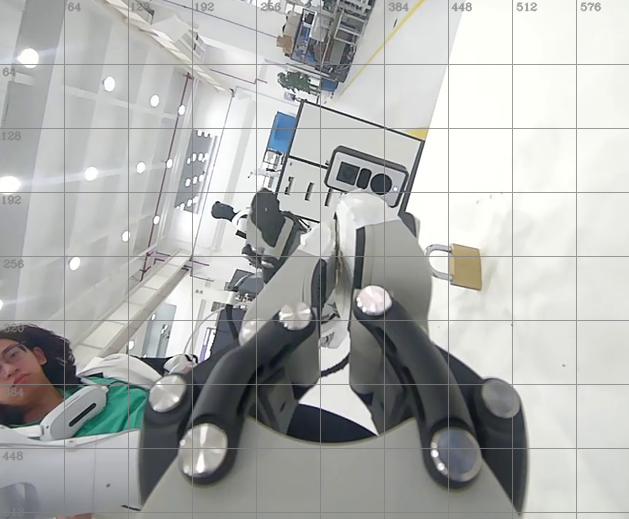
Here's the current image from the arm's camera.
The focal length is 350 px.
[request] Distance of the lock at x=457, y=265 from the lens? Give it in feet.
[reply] 1.1
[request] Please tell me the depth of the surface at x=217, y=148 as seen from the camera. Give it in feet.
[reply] 21.2
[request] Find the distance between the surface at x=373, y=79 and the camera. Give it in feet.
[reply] 14.0
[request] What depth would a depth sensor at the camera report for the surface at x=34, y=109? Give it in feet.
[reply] 11.3
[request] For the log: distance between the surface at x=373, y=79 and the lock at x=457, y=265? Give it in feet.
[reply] 15.2
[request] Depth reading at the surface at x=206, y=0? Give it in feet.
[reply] 14.6
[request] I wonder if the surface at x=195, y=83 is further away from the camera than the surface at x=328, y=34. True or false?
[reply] true
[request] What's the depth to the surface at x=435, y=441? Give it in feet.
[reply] 0.2
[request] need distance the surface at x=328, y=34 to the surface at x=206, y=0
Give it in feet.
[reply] 6.6
